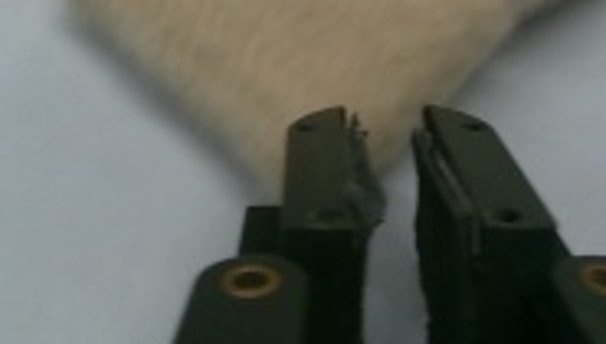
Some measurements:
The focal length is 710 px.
[request] Of the spot at column 257, row 286 and the spot at column 221, row 57, is the latter farther from the camera? True or false?
[reply] true
[request] The spot at column 558, row 329 — depth? (Unit: cm) Digits only.
[reply] 6.8
[request] The spot at column 142, row 129 and the spot at column 558, row 329: distance? (Unit: cm) Digits only.
[reply] 8.9
[request] Out of the spot at column 597, row 119 and the spot at column 361, row 96, which one is the farther away?
[reply] spot at column 597, row 119
